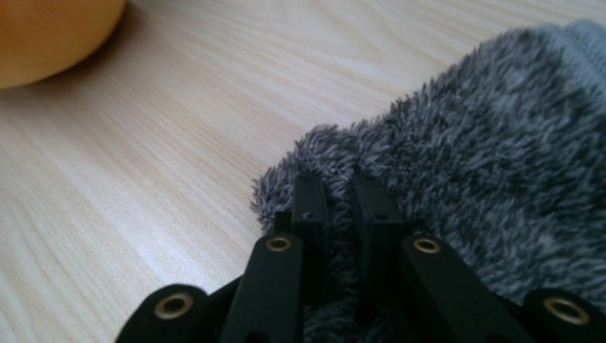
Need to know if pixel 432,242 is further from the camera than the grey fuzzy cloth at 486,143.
no
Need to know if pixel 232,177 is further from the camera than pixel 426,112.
yes
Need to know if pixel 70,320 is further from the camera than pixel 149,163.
no
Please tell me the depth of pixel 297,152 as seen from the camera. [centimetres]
~10.8 cm
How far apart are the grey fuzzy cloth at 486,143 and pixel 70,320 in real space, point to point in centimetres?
~15.2 cm
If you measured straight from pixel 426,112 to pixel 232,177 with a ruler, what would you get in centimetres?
~7.8 cm
